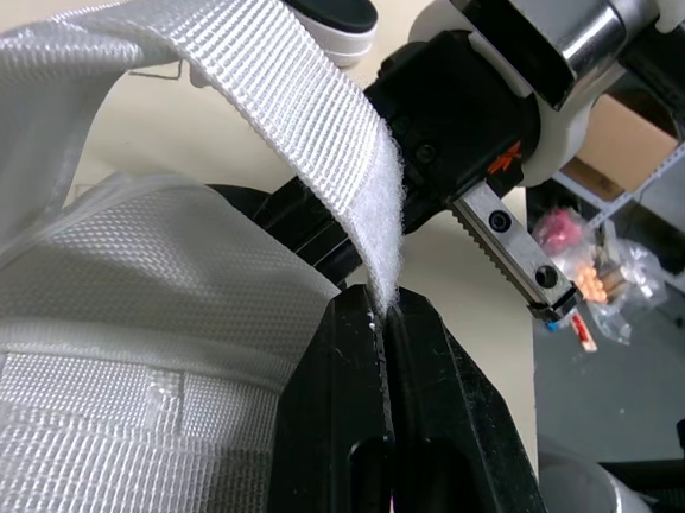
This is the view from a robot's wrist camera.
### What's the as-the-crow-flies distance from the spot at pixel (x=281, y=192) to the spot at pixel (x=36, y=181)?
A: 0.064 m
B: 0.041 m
A

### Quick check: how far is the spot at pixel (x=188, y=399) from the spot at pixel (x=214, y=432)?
0.007 m

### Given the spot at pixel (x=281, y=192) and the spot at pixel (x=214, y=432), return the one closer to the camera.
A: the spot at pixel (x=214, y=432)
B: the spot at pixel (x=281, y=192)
A

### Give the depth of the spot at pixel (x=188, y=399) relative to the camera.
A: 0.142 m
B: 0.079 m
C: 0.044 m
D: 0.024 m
B

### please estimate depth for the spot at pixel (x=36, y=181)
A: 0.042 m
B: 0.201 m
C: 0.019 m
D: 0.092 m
D

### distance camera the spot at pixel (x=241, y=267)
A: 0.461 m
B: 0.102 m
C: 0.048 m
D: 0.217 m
B

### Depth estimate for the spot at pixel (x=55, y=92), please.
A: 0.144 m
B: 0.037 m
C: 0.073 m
C

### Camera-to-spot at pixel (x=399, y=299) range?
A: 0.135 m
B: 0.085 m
B

